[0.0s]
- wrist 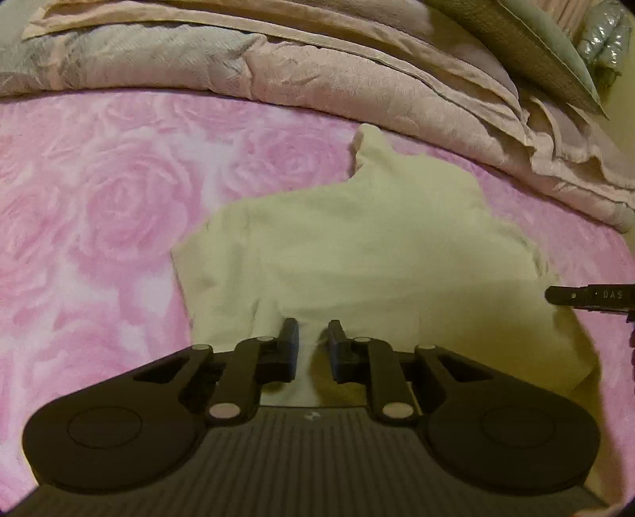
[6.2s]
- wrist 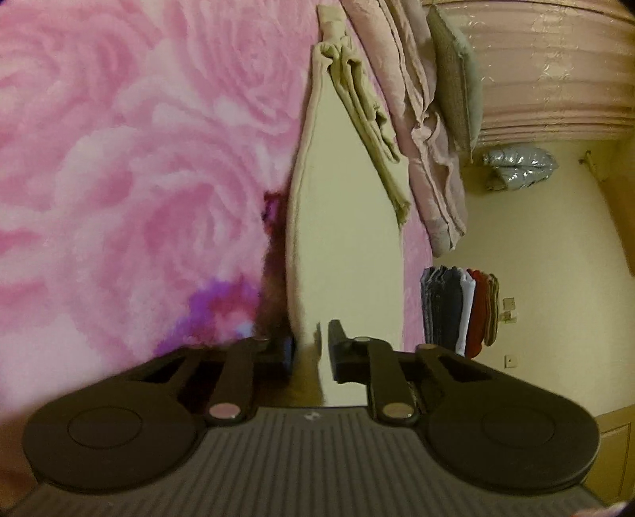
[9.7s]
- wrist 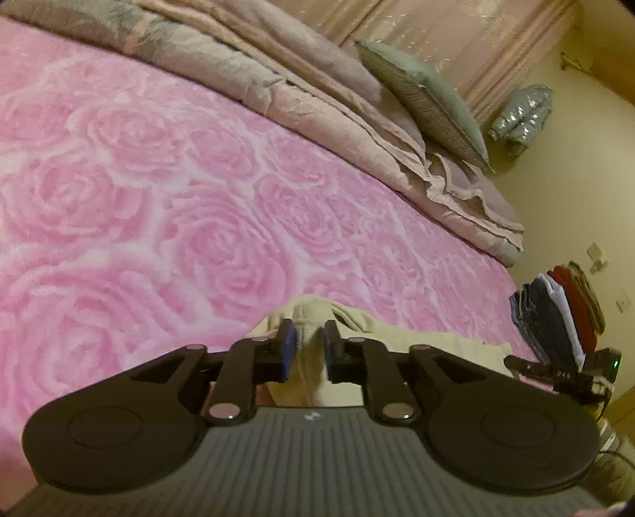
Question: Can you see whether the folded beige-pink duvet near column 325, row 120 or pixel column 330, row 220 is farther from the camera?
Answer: The folded beige-pink duvet near column 325, row 120 lies farther out.

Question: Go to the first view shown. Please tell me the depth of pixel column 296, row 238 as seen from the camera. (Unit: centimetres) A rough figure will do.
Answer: It's roughly 19 centimetres from the lens.

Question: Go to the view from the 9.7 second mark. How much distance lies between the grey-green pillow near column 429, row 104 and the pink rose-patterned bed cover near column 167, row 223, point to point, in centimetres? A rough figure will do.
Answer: It comes to 61 centimetres.

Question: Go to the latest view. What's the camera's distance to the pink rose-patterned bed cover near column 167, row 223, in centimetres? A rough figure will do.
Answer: 20 centimetres or so.

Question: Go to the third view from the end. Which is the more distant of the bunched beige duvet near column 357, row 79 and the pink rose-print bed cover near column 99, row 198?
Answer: That's the bunched beige duvet.

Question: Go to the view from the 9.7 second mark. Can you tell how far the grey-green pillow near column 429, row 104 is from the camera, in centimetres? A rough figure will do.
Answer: Close to 57 centimetres.

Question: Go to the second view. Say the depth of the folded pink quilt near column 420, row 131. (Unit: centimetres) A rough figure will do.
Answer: Roughly 72 centimetres.

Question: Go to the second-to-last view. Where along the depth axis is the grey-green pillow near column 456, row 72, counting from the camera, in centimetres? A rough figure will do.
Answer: Roughly 60 centimetres.

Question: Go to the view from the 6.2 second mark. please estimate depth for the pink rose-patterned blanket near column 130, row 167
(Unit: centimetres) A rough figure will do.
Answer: About 8 centimetres from the camera.

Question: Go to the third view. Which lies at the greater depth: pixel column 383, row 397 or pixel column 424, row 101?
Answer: It's pixel column 424, row 101.

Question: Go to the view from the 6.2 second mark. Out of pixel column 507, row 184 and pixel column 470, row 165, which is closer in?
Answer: Pixel column 507, row 184 is closest.

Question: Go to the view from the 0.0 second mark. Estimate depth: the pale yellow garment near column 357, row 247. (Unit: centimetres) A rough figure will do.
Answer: It's about 20 centimetres away.

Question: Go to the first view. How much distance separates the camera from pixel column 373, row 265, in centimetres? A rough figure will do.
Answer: Depth: 19 centimetres.

